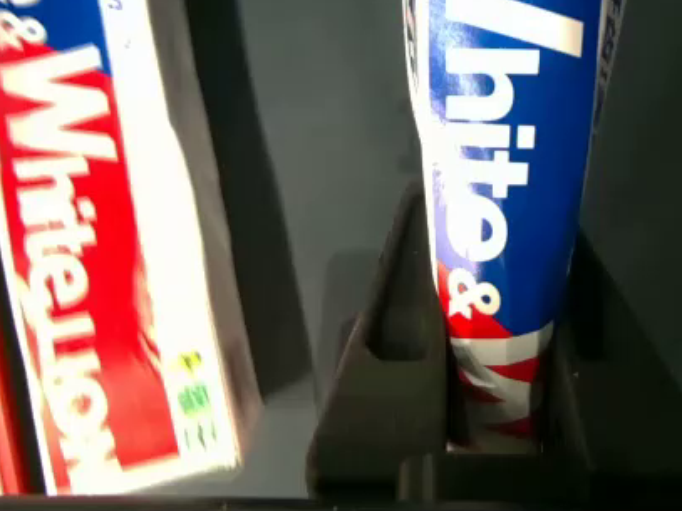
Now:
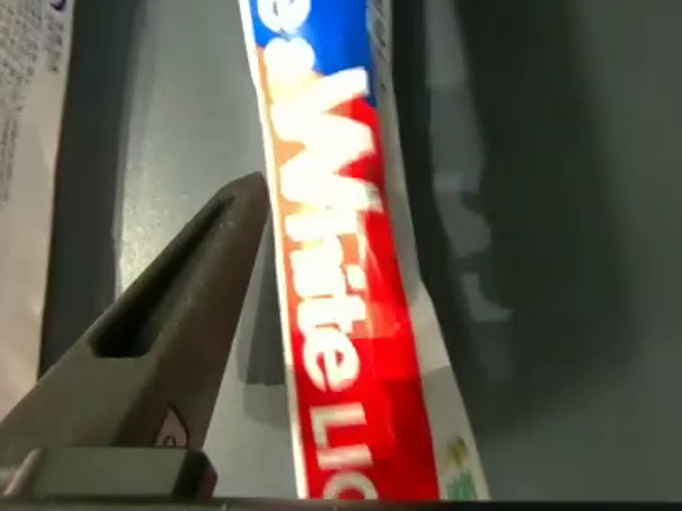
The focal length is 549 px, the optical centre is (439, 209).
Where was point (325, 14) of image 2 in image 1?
moved
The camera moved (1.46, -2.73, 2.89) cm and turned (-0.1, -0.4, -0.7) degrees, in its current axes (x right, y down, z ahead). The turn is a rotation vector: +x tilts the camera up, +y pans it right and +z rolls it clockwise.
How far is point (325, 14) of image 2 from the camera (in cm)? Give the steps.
In image 1: it moved, so can't triangulate
Estimated depth ≈ 10.5 cm
